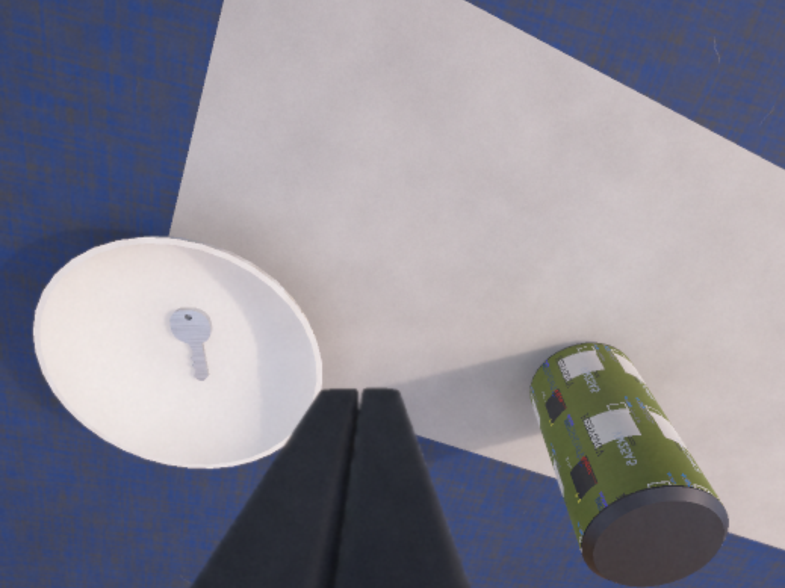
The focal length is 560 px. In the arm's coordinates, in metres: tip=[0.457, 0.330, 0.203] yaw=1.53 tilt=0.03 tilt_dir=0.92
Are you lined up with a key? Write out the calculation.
Key: pixel (192, 336)
Where the gripper would land: (382, 156)
Offset right in the image: about -0.109 m
Offset up in the image: about -0.099 m
Image right, in the arm's axes = (cos(yaw), sin(yaw)) = (cos(1.53), sin(1.53)) = (0.041, 0.999)
Image up, in the arm's axes = (-sin(yaw), cos(yaw)) = (-0.999, 0.041)
Move = offset right * image right + offset up * image up = -0.109 * (0.041, 0.999) + (-0.099) * (-0.999, 0.041) = (0.094, -0.113) m
New position = tip + move = (0.457, 0.330) + (0.094, -0.113) = (0.551, 0.217) m
Length of the move = sqrt(0.094^2 + (-0.113)^2) = 0.147 m
Lined up (within 0.02 m)? 0.147 >= 0.02, so no
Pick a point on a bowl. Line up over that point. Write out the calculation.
Bowl: pixel (152, 371)
Where the gripper would land: (382, 156)
Offset right in the image: about -0.139 m
Offset up in the image: about -0.124 m
Image right, in the arm's axes = (cos(yaw), sin(yaw)) = (cos(1.53), sin(1.53)) = (0.041, 0.999)
Image up, in the arm's axes = (-sin(yaw), cos(yaw)) = (-0.999, 0.041)
Move = offset right * image right + offset up * image up = -0.139 * (0.041, 0.999) + (-0.124) * (-0.999, 0.041) = (0.118, -0.144) m
New position = tip + move = (0.457, 0.330) + (0.118, -0.144) = (0.575, 0.186) m
Length of the move = sqrt(0.118^2 + (-0.144)^2) = 0.186 m
Lined up before moving (within 0.02 m)? 0.186 >= 0.02, so no
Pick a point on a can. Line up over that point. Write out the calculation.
Can: pixel (623, 470)
Where the gripper would land: (382, 156)
Offset right in the image: about 0.107 m
Offset up in the image: about -0.112 m
Image right, in the arm's axes = (cos(yaw), sin(yaw)) = (cos(1.53), sin(1.53)) = (0.041, 0.999)
Image up, in the arm's axes = (-sin(yaw), cos(yaw)) = (-0.999, 0.041)
Move = offset right * image right + offset up * image up = 0.107 * (0.041, 0.999) + (-0.112) * (-0.999, 0.041) = (0.116, 0.102) m
New position = tip + move = (0.457, 0.330) + (0.116, 0.102) = (0.573, 0.432) m
Length of the move = sqrt(0.116^2 + 0.102^2) = 0.154 m
Lined up before moving (within 0.02 m)? 0.154 >= 0.02, so no
